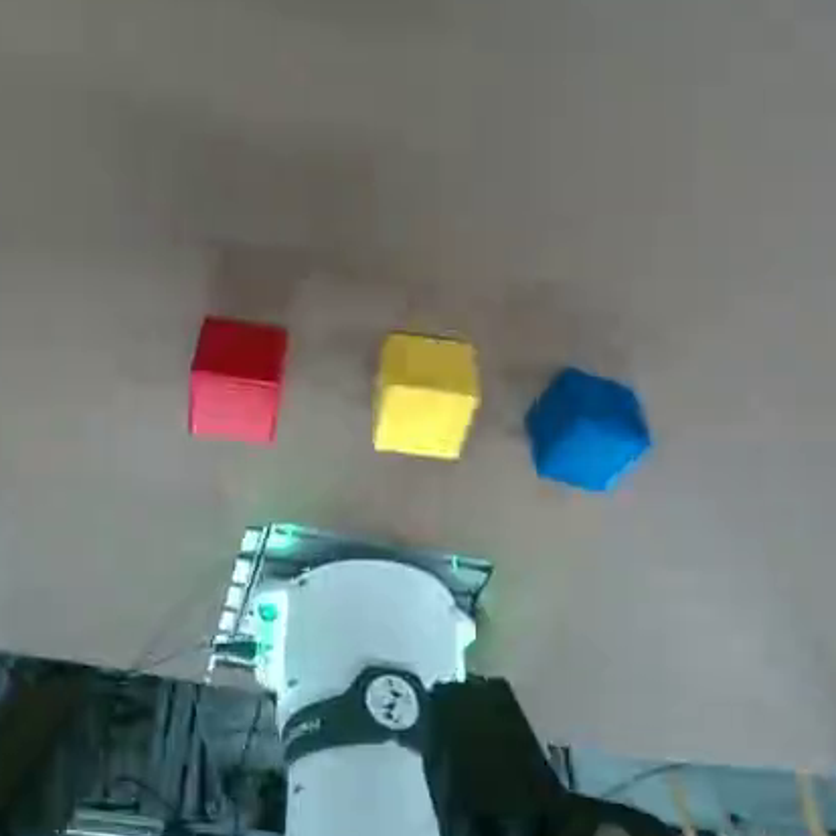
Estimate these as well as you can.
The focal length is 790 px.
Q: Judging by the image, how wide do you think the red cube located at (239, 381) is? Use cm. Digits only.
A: 4.9
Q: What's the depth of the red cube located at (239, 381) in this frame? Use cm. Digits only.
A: 41.3
